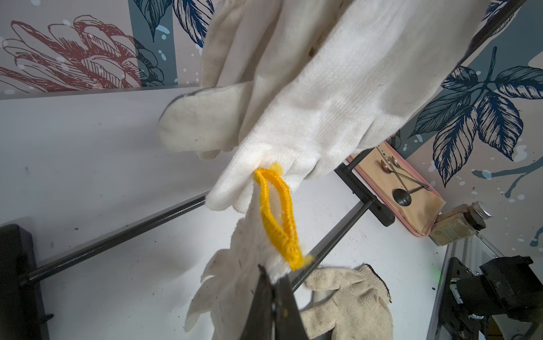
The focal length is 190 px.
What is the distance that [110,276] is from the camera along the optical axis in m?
0.234

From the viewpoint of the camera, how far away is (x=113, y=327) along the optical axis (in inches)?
8.30

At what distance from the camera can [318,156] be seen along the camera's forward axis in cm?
14.3

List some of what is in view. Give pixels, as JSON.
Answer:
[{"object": "knit glove", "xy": [232, 273]}]

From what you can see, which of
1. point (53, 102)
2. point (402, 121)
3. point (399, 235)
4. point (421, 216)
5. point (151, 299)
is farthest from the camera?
point (421, 216)

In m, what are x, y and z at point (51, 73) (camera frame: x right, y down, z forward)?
(-0.414, -0.164, 0.360)

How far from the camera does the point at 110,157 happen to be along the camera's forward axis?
32.0 centimetres

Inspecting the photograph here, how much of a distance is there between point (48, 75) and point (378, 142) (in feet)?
1.851

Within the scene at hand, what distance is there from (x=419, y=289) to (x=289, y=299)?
48.4cm

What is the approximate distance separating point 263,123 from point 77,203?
31.2 cm

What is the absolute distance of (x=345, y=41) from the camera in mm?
86

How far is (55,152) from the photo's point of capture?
0.293 metres

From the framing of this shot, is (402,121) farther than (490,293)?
No

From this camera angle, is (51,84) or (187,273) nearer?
(187,273)

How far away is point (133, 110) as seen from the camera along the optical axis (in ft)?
1.293

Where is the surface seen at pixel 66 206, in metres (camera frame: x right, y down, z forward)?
(-0.278, 0.051, 0.259)

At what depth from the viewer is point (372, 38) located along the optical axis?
87 millimetres

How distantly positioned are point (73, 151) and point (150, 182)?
123 mm
